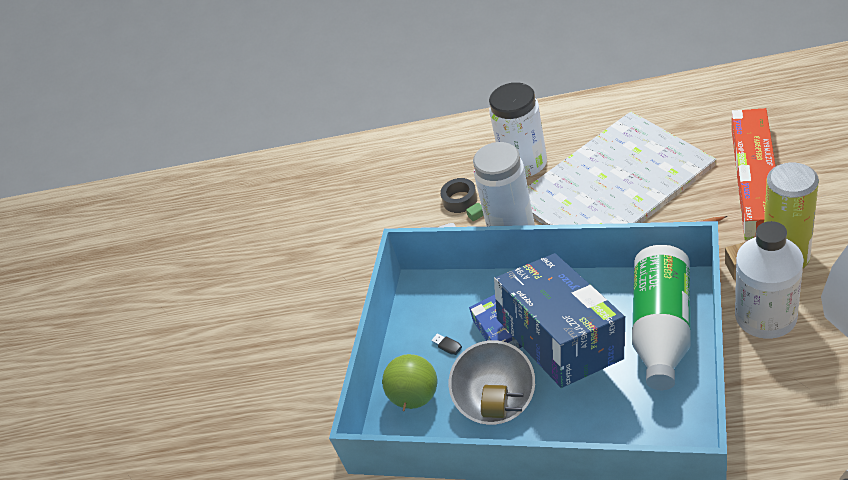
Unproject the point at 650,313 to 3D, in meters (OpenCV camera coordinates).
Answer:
(0.246, 0.080, 1.059)

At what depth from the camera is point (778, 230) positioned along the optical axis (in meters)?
1.003

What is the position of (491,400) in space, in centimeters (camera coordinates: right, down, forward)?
(7.3, 17.4, 105.9)

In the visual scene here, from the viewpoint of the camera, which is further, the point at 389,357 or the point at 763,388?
the point at 389,357

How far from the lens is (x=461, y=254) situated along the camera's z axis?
1.222 metres

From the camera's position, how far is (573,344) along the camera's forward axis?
1002mm

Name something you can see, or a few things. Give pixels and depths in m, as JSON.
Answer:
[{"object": "box", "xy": [560, 319], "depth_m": 1.023}]

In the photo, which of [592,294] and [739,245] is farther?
[739,245]

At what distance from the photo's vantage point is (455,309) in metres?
1.200

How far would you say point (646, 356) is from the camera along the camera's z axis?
1.047 meters

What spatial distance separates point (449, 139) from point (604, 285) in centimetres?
36.6

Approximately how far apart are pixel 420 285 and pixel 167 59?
2.212 m

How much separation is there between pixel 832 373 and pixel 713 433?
147mm

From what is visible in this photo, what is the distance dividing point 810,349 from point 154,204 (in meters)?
0.936

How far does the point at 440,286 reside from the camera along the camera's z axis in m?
1.231

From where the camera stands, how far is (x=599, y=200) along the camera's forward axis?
4.140 ft

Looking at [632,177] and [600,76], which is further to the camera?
[600,76]

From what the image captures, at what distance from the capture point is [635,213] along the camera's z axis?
4.047 ft
